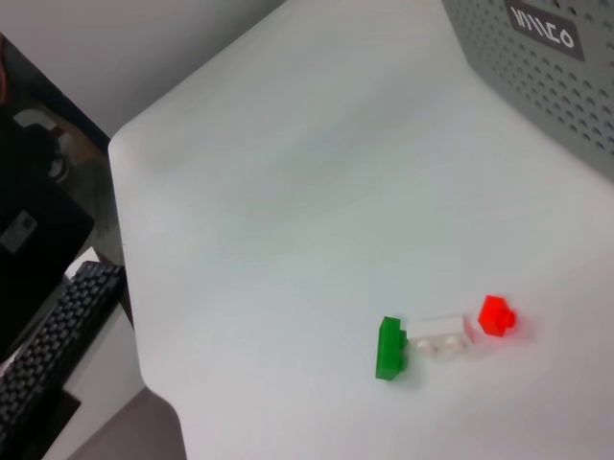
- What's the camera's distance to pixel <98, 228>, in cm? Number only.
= 215.0
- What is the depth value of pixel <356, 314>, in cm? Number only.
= 35.8
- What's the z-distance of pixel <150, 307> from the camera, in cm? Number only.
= 46.9
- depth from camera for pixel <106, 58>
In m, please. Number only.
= 0.697
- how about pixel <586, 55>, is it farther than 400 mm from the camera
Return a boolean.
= false
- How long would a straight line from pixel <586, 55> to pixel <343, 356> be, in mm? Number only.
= 202
